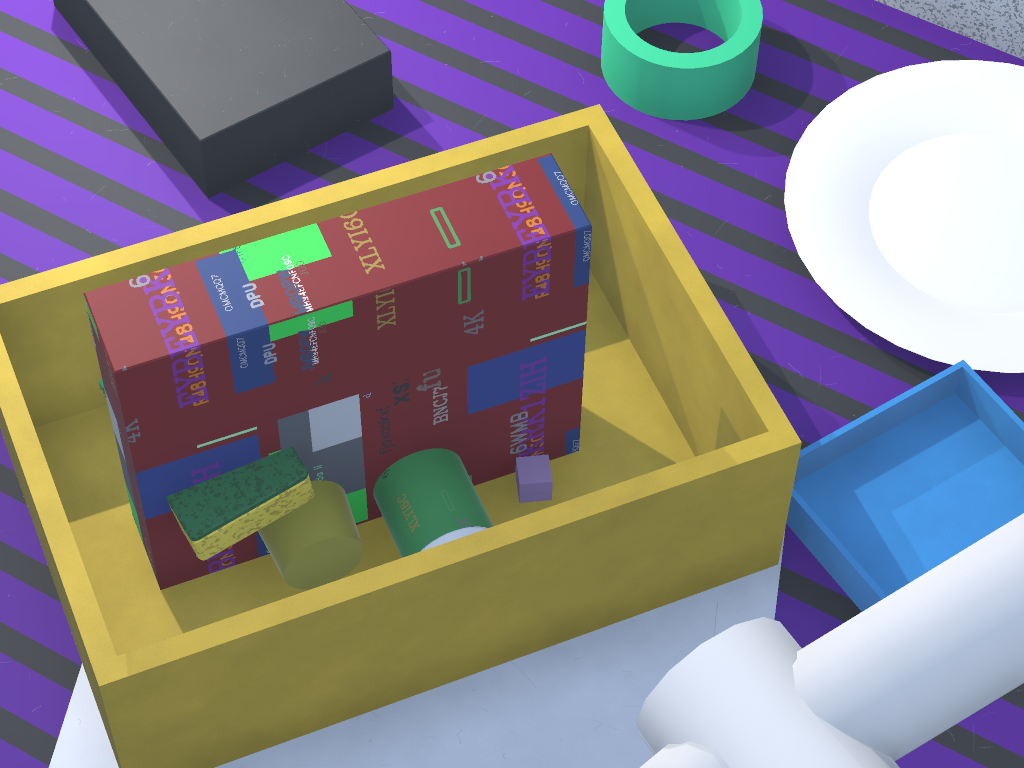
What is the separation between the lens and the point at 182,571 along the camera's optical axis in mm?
1281

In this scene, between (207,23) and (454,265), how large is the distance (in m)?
0.394

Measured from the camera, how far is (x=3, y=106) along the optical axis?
1.509 meters

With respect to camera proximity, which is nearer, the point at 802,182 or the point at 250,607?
the point at 250,607

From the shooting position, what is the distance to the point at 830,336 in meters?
1.404

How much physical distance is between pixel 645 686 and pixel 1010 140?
0.471 meters

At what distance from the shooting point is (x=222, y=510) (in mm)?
1216

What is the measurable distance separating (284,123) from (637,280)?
0.866ft

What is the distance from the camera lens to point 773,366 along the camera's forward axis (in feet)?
4.560

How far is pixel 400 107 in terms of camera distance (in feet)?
4.962

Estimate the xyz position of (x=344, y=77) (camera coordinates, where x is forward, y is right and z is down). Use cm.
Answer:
(145.9, -10.5, -19.3)

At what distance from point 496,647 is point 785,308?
30.7cm

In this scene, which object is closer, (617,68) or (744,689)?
(744,689)

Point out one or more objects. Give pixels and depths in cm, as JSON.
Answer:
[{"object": "tray", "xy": [909, 484], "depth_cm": 133.7}]

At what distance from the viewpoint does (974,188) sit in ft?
4.824

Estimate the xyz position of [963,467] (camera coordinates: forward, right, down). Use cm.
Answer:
(134.4, 26.2, 4.8)

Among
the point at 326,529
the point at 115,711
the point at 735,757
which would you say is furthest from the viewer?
the point at 326,529

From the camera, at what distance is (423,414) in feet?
4.117
